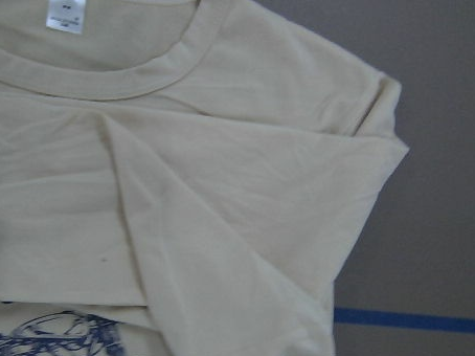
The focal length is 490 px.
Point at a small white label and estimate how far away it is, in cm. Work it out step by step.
Pixel: (67, 3)
Edges: (48, 7), (84, 13)
Span in pixels = √((84 − 48)² + (13 − 7)²) = 36 px
True span ≈ 2.2 cm
Depth = focal length × true span ÷ span in pixels = 490 × 2.2 ÷ 36 = 29.9 cm
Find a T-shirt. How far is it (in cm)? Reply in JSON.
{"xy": [126, 174], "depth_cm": 29.9}
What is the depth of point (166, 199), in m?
0.30
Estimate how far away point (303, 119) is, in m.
0.32
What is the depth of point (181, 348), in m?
0.29
